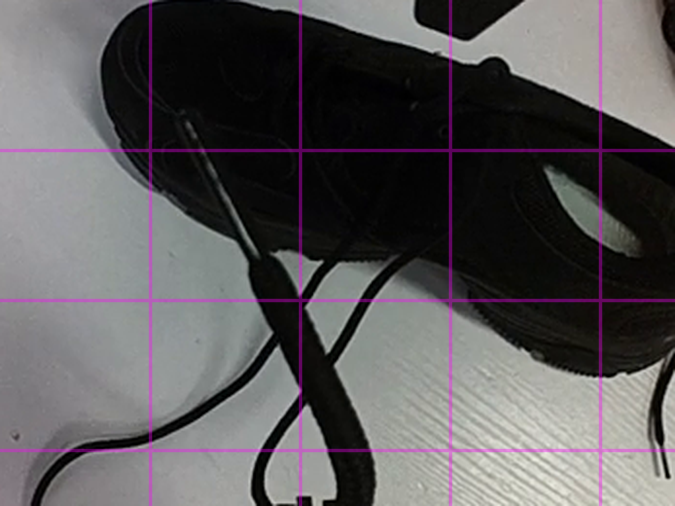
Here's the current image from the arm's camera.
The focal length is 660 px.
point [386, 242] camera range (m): 0.239
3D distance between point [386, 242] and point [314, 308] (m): 0.063
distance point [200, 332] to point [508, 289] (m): 0.131
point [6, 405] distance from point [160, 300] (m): 0.087
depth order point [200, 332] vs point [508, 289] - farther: point [200, 332]
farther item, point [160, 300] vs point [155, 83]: point [160, 300]
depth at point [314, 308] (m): 0.288
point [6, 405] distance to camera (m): 0.267
